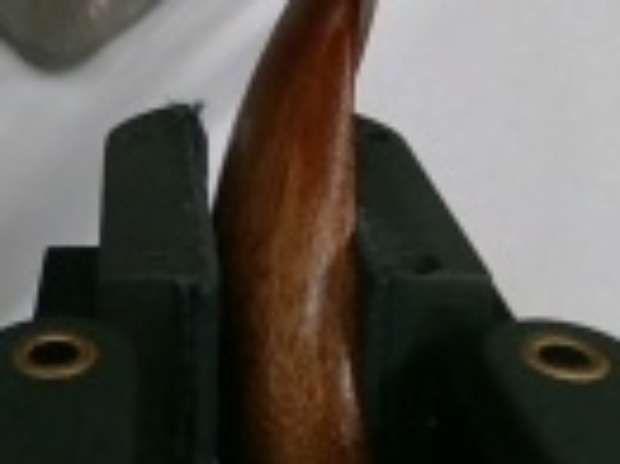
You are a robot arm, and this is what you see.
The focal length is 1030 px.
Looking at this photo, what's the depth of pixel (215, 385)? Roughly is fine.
80 mm
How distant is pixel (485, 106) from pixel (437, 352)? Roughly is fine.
169 mm
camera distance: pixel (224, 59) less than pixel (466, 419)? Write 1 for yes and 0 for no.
0
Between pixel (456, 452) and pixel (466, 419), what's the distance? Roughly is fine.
4 mm
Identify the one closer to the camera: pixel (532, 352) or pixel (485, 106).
pixel (532, 352)
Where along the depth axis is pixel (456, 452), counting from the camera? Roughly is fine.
79 mm
